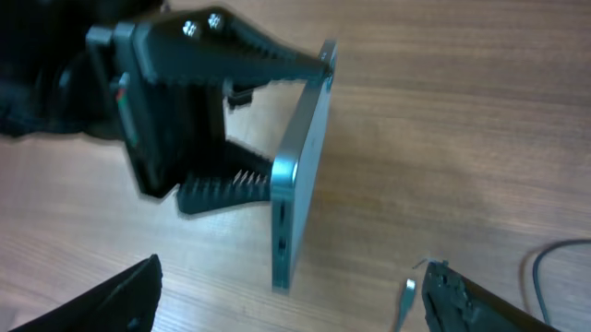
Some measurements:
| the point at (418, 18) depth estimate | 0.398 metres. |
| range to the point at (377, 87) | 0.389 metres. |
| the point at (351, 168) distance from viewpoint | 0.372 metres. |
